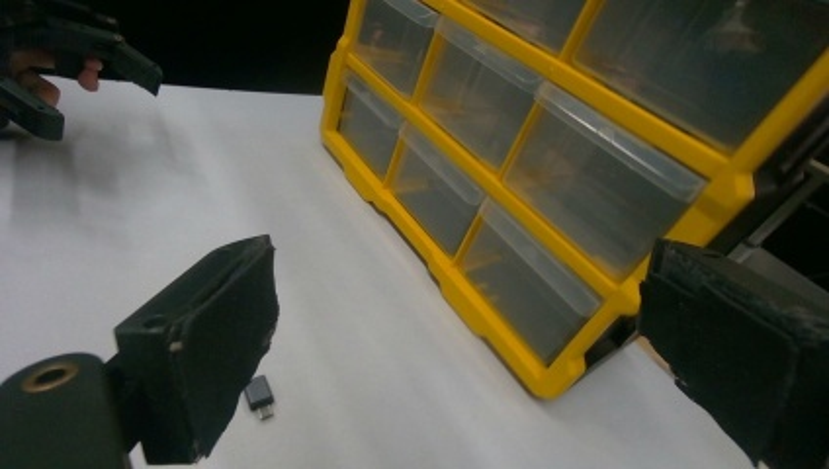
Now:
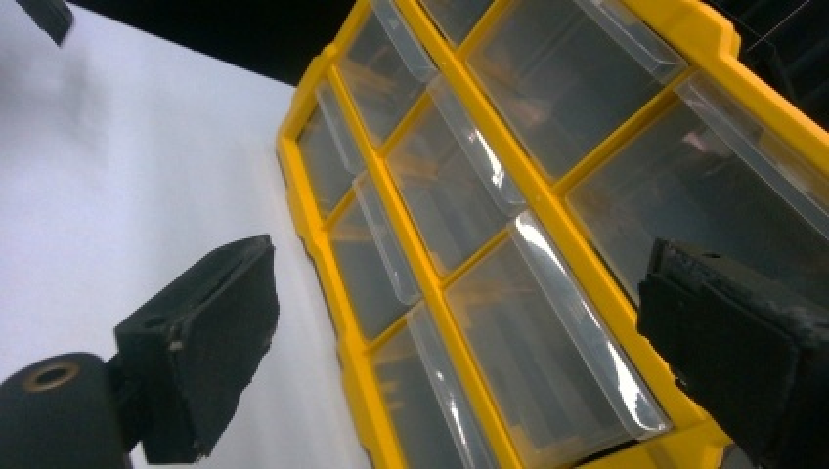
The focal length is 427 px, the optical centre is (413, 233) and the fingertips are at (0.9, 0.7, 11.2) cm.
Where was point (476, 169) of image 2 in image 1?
[495, 70]
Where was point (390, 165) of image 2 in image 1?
[424, 108]
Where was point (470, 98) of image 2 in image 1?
[473, 22]
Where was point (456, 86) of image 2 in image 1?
[459, 19]
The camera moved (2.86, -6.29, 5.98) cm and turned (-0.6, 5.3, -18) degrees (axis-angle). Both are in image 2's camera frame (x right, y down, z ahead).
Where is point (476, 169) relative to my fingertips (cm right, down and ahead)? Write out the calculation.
In image 1: (495, 70)
Lens distortion: small
Corrected for the turn = (495, 70) rotated by (0.6, -5.3, 18) degrees = (502, 95)
Shift in y = 95 − 169 = -74 px
Pixels from centre = 95 − 233 = -138 px
Depth = (focal length × move down − pixels from centre × move ahead) ÷ shift = (427 × (-6.29) − (-138) × 5.98) ÷ (-74) = (-2685.83 − (-825.24)) ÷ (-74) = -1860.59 ÷ (-74) = 25.1 cm
Right of the camera = (x − centre x) × depth ÷ focal length = (476 − 413) × 25.1 ÷ 427 = 3.7 cm
Down from the camera = (y − centre y) × depth ÷ focal length = (169 − 233) × 25.1 ÷ 427 = -3.8 cm
From the fingertips = (right, down, depth) − fingertips = (3.7, -3.8, 25.1) − (0.9, 0.7, 11.2) = (2.8, -4.5, 13.9) cm
Between the fingers? no
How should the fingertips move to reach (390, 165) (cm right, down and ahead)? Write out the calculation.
In image 1: (424, 108)
Lens distortion: small
Corrected for the turn = (424, 108) rotated by (0.6, -5.3, 18) degrees = (424, 107)
Shift in y = 107 − 165 = -58 px
Pixels from centre = 107 − 233 = -126 px
Depth = (focal length × move down − pixels from centre × move ahead) ÷ shift = (427 × (-6.29) − (-126) × 5.98) ÷ (-58) = (-2685.83 − (-753.48)) ÷ (-58) = -1932.35 ÷ (-58) = 33.3 cm
Right of the camera = (x − centre x) × depth ÷ focal length = (390 − 413) × 33.3 ÷ 427 = -1.8 cm
Down from the camera = (y − centre y) × depth ÷ focal length = (165 − 233) × 33.3 ÷ 427 = -5.3 cm
From the fingertips = (right, down, depth) − fingertips = (-1.8, -5.3, 33.3) − (0.9, 0.7, 11.2) = (-2.7, -6.0, 22.1) cm
Between the fingers? no
